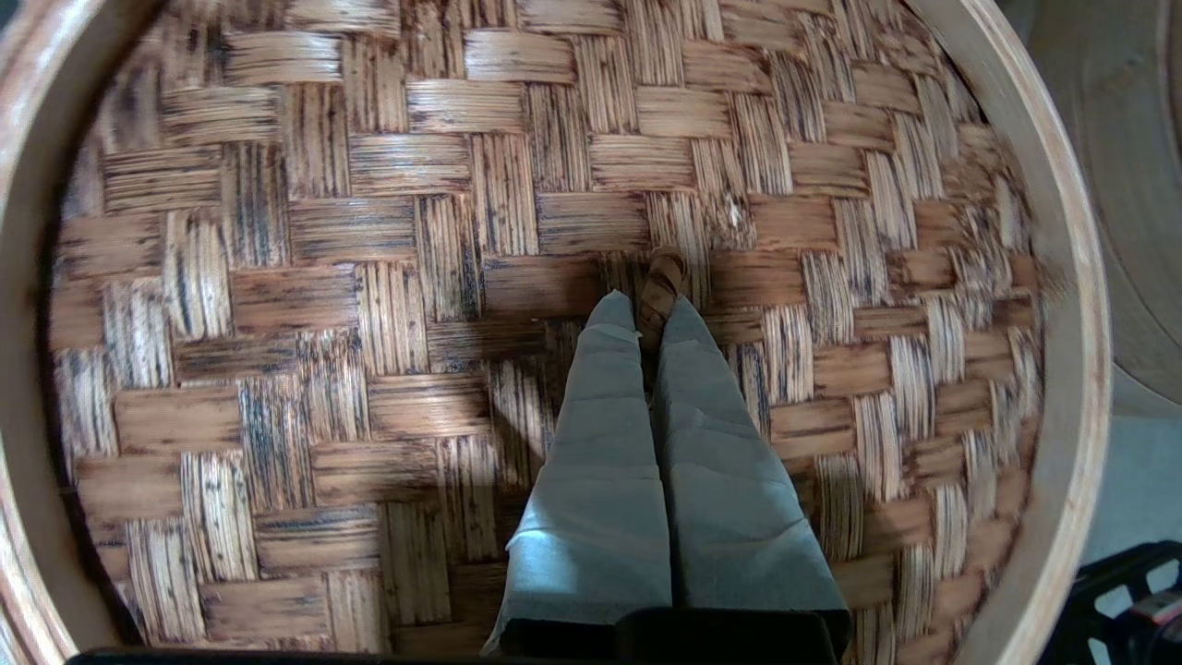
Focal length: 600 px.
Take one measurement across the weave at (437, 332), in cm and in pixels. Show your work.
Physical span: about 25.1 cm
Opposite edges: (45, 332), (1041, 332)
Span in pixels = 1041 - 45 = 996 px
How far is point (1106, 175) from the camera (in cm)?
20.8
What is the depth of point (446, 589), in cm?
13.9
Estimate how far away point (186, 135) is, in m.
0.133
